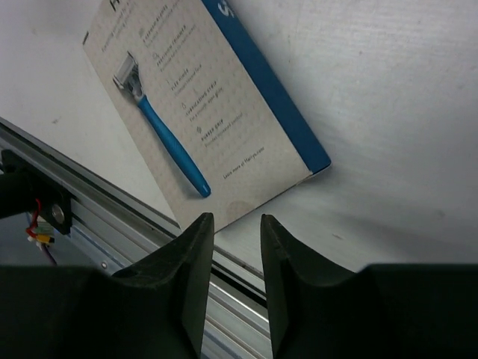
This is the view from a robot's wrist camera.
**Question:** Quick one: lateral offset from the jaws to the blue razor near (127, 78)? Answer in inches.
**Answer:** left: 3.0 in

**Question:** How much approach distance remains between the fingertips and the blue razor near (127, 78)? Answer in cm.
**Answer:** 10.9 cm

